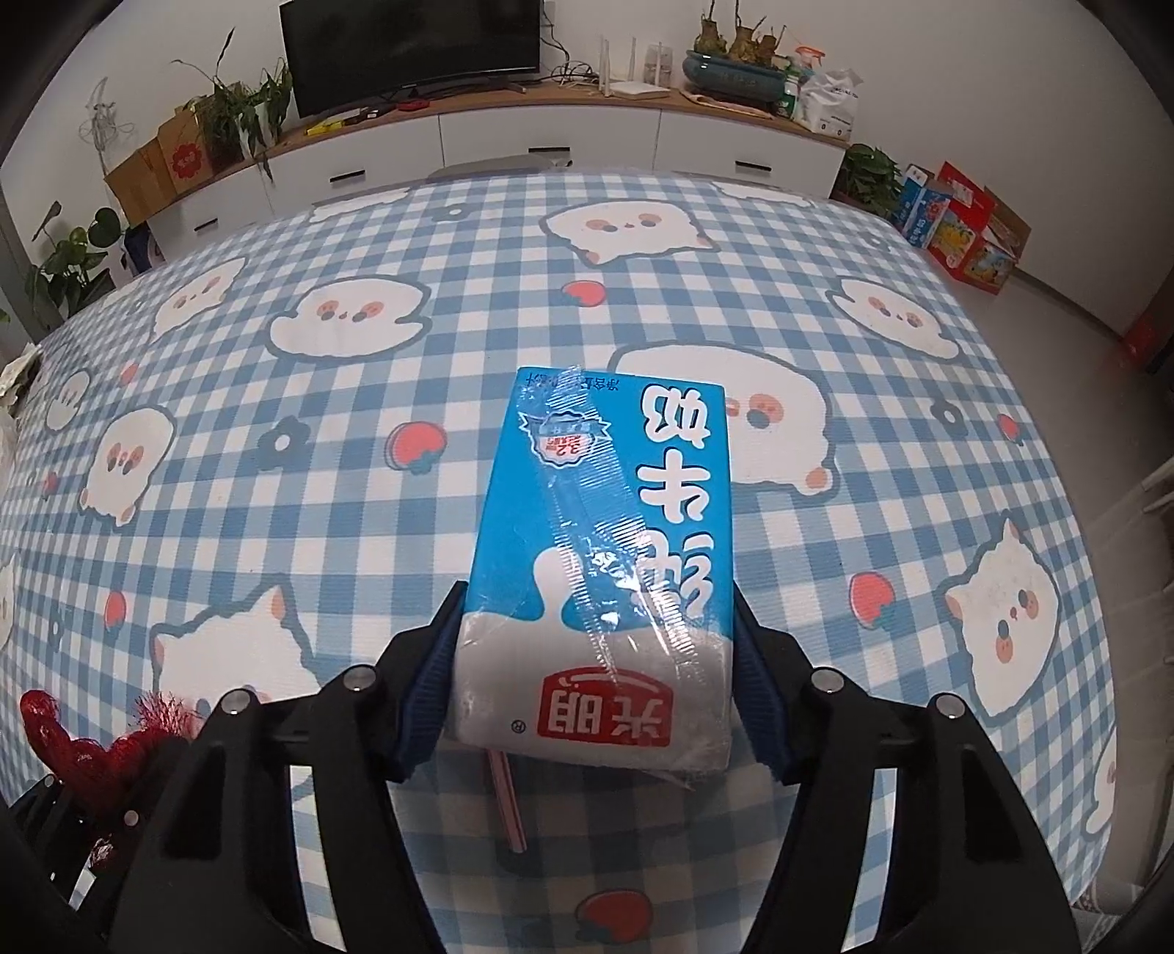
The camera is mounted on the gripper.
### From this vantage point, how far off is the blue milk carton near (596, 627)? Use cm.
Maybe 9.9 cm.

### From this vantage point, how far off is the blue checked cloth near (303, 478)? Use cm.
Maybe 15.9 cm.

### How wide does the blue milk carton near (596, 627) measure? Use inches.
My estimate is 2.5 in.

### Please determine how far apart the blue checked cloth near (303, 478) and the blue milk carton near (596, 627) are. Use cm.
Around 14.0 cm, point to point.

